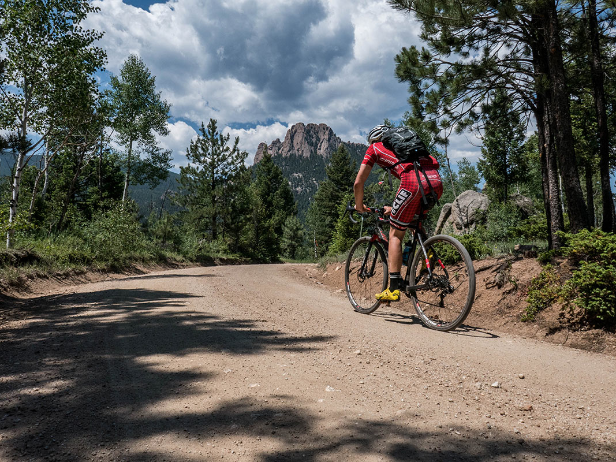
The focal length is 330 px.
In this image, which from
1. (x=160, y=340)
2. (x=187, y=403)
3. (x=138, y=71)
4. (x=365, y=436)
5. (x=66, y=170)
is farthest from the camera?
(x=66, y=170)

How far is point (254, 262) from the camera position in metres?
29.1

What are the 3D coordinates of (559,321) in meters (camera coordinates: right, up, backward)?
(2.88, -1.03, -3.74)

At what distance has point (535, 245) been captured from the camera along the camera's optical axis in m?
6.67

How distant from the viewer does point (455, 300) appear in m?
4.39

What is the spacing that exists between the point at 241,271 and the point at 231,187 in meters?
16.8

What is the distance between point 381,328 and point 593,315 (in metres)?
2.29

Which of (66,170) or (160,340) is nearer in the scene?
(160,340)

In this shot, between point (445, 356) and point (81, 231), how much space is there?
13465 mm

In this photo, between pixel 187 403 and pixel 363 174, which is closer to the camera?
pixel 187 403

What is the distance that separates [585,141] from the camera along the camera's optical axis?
670 inches

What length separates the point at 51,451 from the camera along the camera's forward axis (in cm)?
135

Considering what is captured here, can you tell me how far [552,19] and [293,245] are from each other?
44.0 m

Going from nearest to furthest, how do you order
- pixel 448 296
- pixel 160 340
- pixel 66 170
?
pixel 160 340, pixel 448 296, pixel 66 170

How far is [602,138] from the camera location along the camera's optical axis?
281 inches

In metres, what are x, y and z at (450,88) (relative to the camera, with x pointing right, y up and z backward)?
(2.68, 2.68, -6.19)

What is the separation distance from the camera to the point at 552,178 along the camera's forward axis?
19.5 feet

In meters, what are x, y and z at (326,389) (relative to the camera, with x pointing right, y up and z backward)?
(0.11, -0.94, -1.97)

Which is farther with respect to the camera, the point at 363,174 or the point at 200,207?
the point at 200,207

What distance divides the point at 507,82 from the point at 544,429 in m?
6.41

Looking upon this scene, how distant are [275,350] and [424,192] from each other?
2.28 meters

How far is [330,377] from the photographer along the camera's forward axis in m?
2.15

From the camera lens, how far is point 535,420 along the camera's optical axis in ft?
5.52
